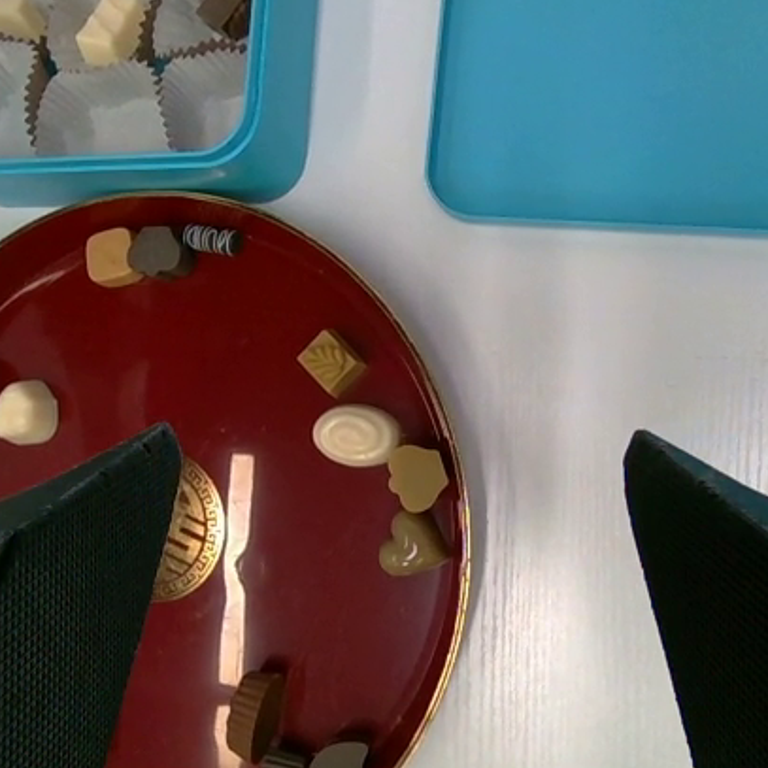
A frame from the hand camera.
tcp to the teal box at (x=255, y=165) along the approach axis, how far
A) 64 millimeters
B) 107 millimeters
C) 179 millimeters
C)
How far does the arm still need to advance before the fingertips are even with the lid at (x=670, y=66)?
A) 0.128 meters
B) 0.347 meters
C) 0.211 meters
C)
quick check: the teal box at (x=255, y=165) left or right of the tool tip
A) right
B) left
B)
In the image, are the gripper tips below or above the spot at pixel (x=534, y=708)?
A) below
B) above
B)
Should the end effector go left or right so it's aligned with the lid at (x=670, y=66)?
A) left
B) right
B)
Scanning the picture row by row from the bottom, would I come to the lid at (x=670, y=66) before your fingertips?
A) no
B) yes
A)
